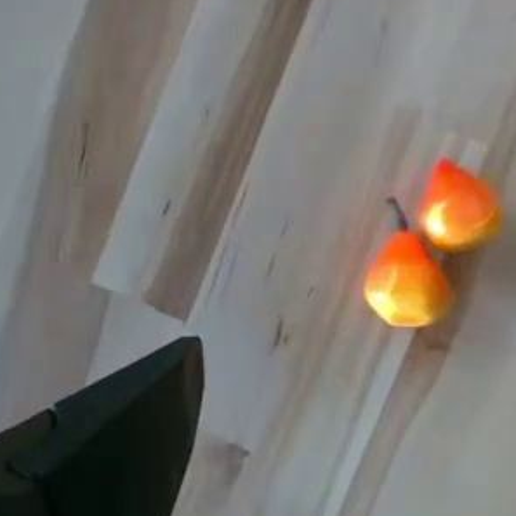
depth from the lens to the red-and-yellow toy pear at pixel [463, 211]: 19.7 cm
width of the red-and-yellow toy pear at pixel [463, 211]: 2.8 cm
